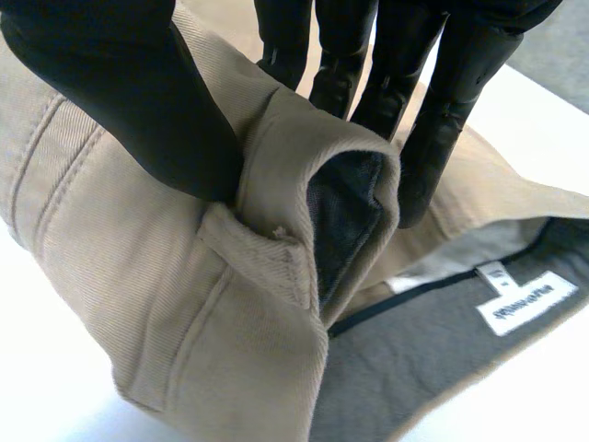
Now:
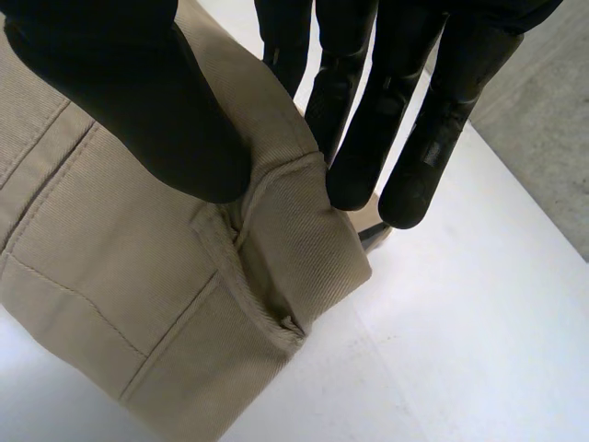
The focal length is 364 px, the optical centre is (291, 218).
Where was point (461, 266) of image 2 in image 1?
[544, 183]
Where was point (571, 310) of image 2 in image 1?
out of view
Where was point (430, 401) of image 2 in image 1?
[578, 324]
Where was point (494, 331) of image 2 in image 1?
out of view
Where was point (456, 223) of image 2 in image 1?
[519, 144]
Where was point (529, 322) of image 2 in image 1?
out of view
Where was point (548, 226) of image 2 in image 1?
out of view
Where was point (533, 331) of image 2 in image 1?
out of view
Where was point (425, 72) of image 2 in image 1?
hidden
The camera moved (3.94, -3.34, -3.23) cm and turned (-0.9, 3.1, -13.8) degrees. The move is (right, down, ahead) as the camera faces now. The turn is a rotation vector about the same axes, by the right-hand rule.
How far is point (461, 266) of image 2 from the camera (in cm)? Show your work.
Match in image 1: (544, 183)
Lens distortion: small
Corrected for the turn = (544, 183) rotated by (0.9, -3.1, 13.8) degrees = (518, 236)
Parallax in x = 518 - 461 = 57 px
Pixels from centre = 518 - 291 = 227 px
Depth = (focal length * move right - pixels from centre * move ahead) / parallax = (364 * 3.94 - 227 * (-3.23)) / 57 = (1434.16 - (-733.21)) / 57 = 2167.37 / 57 = 38.0 cm
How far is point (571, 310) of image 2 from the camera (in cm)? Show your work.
Match in image 1: out of view, so can't triangulate
Depth by eye ~ 45.5 cm
